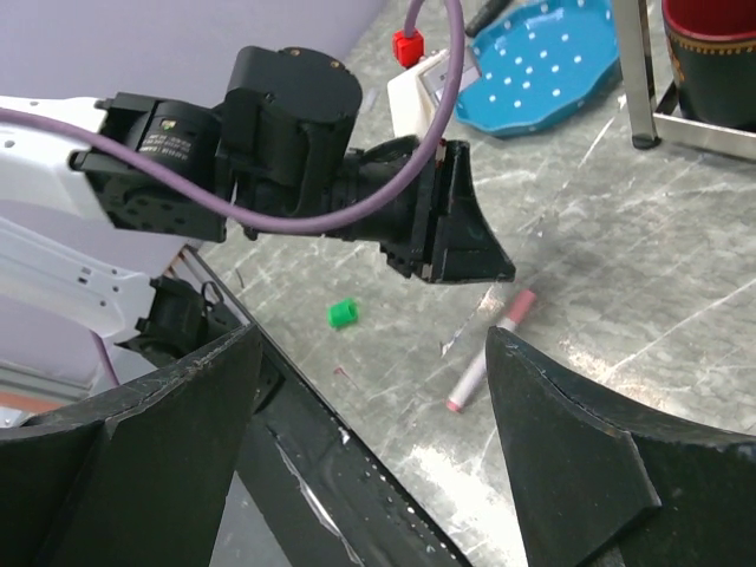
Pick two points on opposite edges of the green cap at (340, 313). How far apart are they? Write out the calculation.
Actual span ≈ 3.3 cm
Edges: (328, 319), (356, 308)
Span in pixels = √((356 − 328)² + (319 − 308)²) = 30 px
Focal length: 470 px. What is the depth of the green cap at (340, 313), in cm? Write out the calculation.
Depth = focal length × actual span ÷ span in pixels = 470 × 3.3 ÷ 30 = 51.7 cm
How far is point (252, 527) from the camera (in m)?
0.458
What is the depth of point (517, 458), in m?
0.114
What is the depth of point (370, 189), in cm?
29.5
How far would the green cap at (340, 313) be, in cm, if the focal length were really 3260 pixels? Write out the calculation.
Depth = focal length × actual span ÷ span in pixels = 3260 × 3.3 ÷ 30 = 358.6 cm
